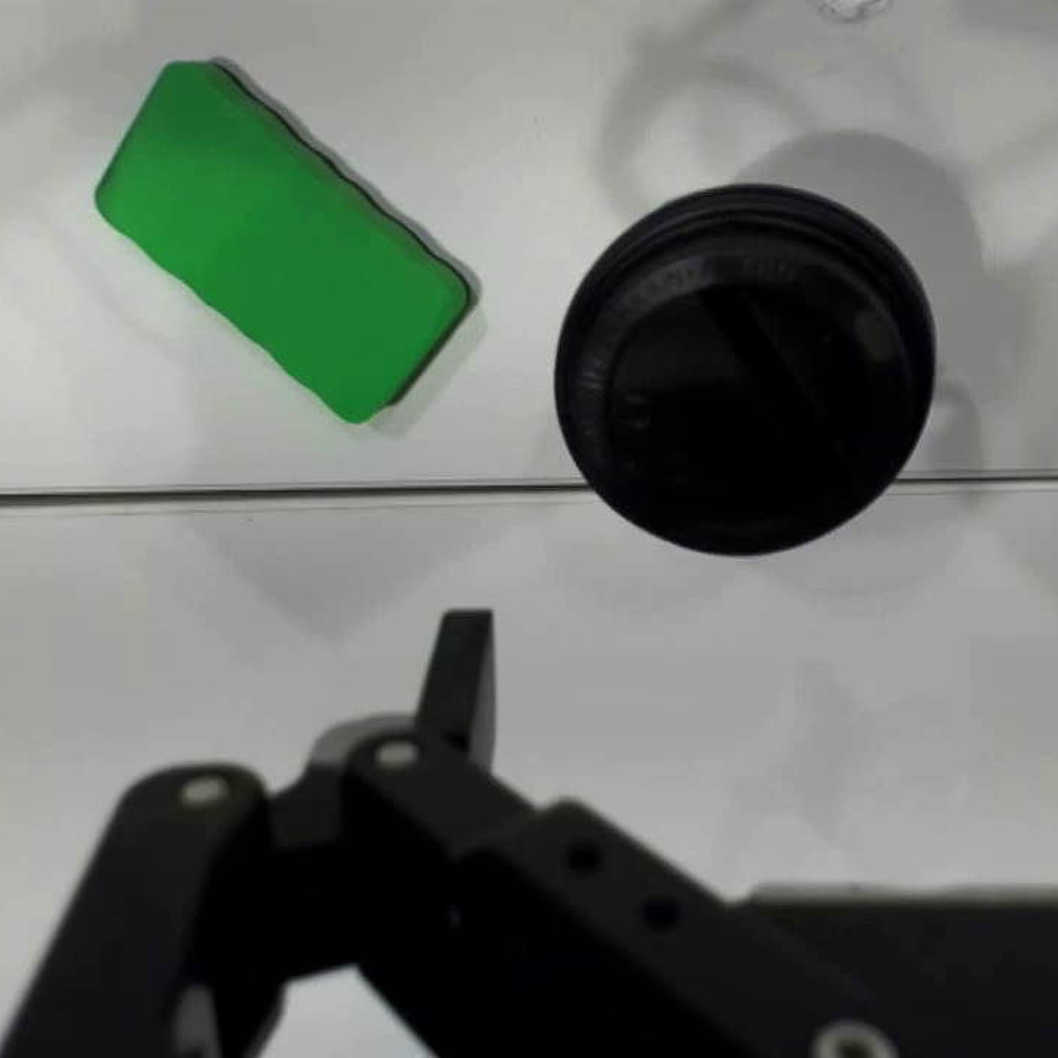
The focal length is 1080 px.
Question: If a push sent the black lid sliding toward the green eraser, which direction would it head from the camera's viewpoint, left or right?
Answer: left

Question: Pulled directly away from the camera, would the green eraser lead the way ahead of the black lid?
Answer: yes

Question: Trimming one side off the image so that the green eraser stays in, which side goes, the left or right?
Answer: right

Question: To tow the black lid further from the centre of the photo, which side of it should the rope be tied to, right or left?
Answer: right

